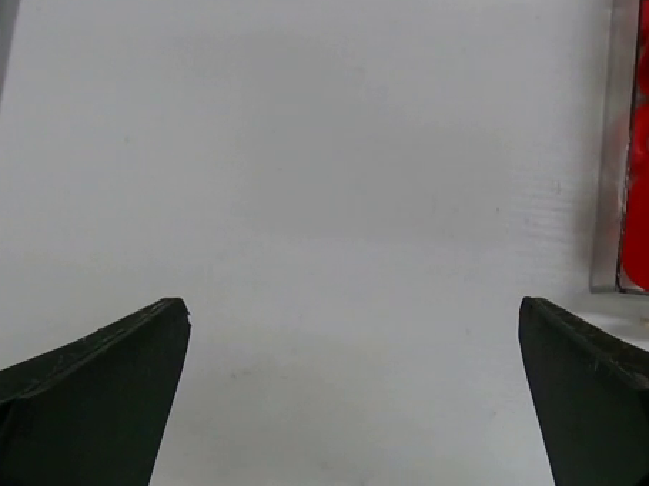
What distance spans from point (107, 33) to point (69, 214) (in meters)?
0.123

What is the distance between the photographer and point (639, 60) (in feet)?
0.900

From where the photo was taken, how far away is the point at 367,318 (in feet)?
1.038

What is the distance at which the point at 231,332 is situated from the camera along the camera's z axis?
1.107 ft

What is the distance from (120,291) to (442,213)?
0.675ft

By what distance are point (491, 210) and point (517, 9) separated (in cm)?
11.7

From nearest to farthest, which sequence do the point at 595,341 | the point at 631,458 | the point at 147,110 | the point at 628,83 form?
the point at 631,458 < the point at 595,341 < the point at 628,83 < the point at 147,110

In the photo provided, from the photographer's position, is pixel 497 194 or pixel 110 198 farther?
pixel 110 198

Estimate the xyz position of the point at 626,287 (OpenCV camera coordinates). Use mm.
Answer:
(151, 22, 266)

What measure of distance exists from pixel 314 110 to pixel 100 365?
0.833 ft

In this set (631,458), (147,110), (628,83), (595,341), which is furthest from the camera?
(147,110)

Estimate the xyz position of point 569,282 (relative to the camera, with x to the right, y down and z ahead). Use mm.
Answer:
(131, 21, 289)

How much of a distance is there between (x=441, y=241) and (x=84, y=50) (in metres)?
0.269

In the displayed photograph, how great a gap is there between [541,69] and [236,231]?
0.657 ft

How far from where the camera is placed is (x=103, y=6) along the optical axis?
385mm

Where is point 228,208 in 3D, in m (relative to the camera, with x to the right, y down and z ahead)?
(-0.058, -0.021, 0.346)

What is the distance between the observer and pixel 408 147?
32.0 cm

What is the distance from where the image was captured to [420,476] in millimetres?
300

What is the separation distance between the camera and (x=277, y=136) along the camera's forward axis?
0.342 m

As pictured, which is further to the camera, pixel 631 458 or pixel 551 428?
pixel 551 428

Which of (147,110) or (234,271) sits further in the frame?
(147,110)

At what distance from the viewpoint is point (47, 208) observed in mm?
380

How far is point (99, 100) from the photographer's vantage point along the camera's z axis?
378 mm
